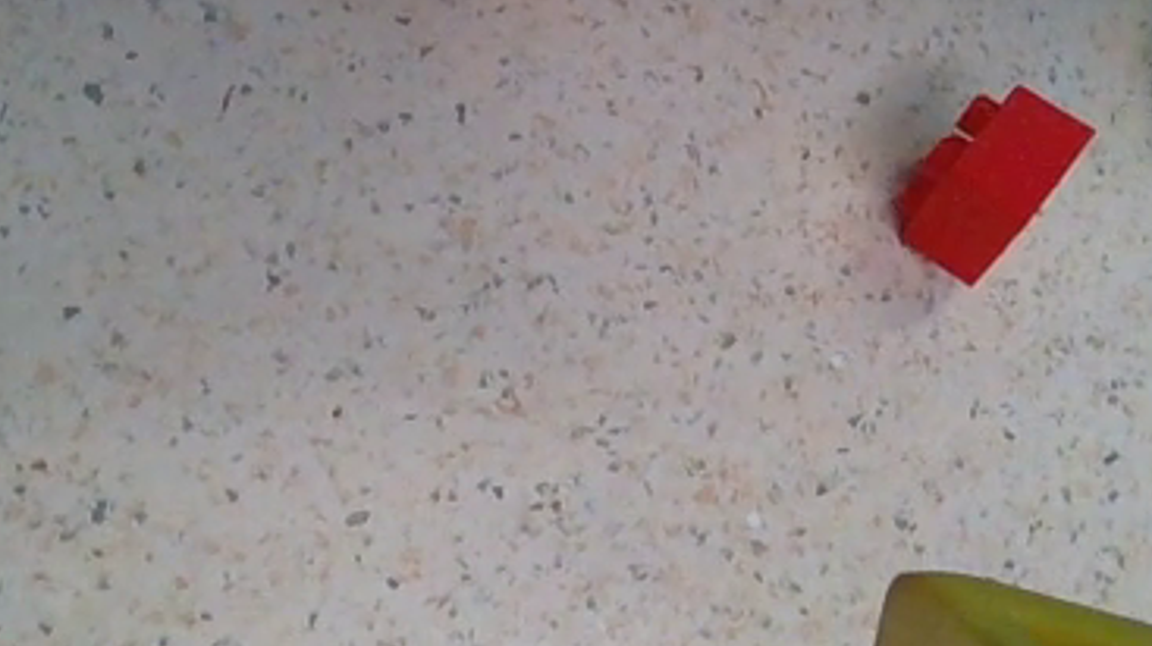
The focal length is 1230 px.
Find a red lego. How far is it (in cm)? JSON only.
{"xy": [990, 174], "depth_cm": 25.8}
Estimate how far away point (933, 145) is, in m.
0.27
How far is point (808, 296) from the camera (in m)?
0.27
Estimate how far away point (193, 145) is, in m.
0.23
